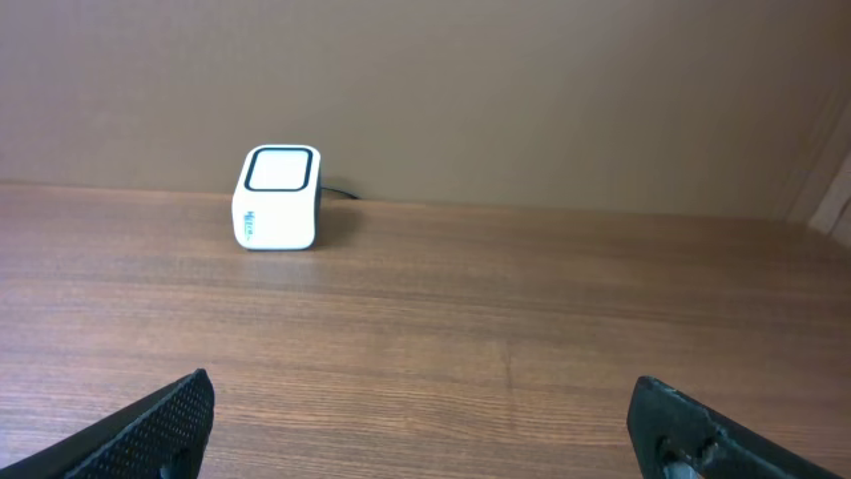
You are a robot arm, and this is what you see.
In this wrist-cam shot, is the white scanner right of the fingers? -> no
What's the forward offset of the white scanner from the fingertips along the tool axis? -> roughly 15.3 in
